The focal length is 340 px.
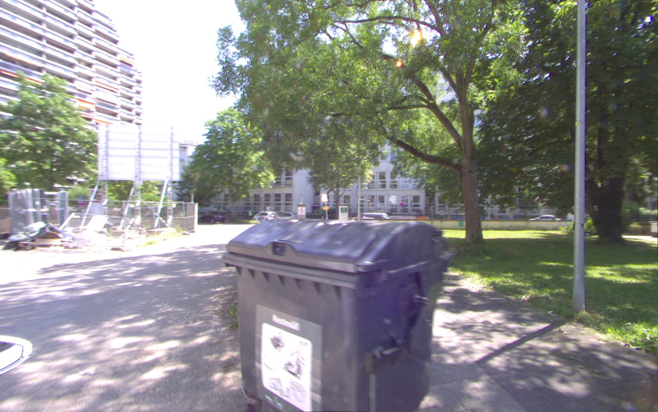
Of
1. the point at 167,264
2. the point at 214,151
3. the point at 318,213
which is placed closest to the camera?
the point at 167,264

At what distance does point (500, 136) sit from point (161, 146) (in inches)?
799

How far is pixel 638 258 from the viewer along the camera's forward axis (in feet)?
31.2

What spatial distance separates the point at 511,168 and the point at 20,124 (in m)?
30.7

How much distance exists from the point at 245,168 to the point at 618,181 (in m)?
34.8

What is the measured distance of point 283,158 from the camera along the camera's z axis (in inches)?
457

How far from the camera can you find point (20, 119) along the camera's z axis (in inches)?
957

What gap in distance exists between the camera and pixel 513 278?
6497 mm

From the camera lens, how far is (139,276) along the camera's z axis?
8.09m

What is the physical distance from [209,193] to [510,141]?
37.6 m

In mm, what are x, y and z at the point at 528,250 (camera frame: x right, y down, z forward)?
(6517, 1180, 10980)

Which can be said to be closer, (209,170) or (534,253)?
(534,253)

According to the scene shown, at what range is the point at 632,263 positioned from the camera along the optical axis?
8.39 metres

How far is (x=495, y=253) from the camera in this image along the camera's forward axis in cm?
1000

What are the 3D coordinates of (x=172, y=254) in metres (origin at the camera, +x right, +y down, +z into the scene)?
(-5.79, 1.49, 12.39)

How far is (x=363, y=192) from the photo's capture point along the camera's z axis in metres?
56.1

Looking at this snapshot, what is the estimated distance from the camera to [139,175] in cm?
2228

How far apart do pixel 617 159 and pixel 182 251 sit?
1640 centimetres

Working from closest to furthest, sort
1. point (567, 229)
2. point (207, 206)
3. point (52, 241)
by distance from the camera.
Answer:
1. point (52, 241)
2. point (567, 229)
3. point (207, 206)

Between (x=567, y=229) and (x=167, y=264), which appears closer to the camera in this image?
(x=167, y=264)

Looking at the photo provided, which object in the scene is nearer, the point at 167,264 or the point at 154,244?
the point at 167,264

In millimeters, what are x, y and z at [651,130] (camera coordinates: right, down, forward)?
(10414, -2529, 10891)

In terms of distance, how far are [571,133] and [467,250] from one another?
366 inches
